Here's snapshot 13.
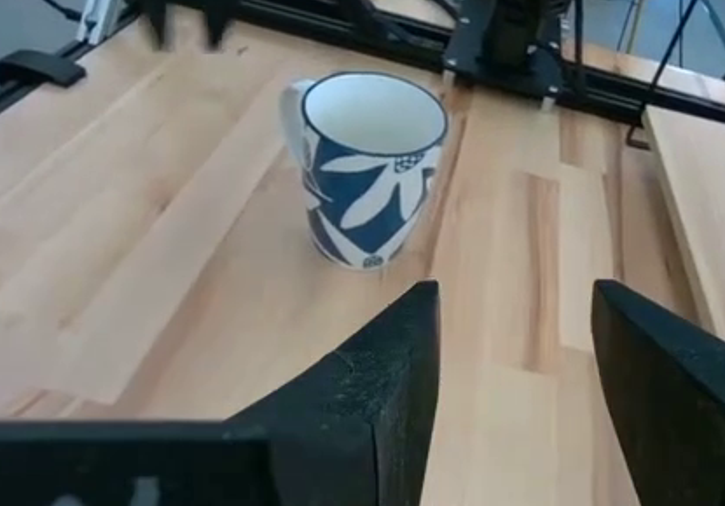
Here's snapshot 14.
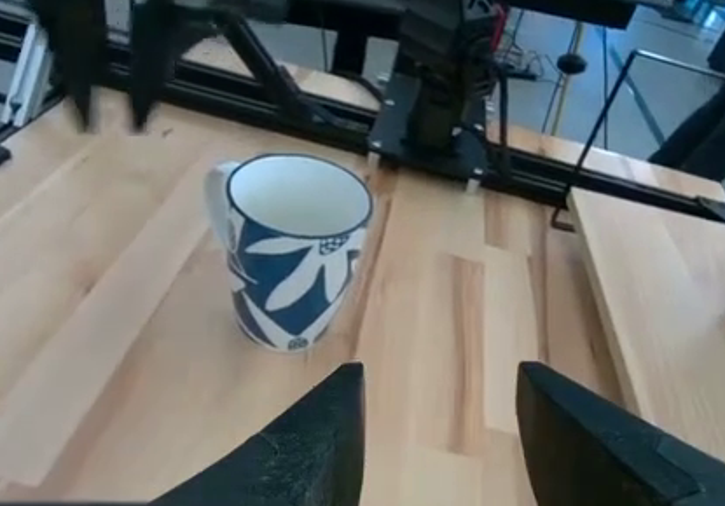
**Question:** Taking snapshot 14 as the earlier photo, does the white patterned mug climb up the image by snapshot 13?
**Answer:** Yes.

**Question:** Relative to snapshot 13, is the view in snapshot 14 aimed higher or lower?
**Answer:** Higher.

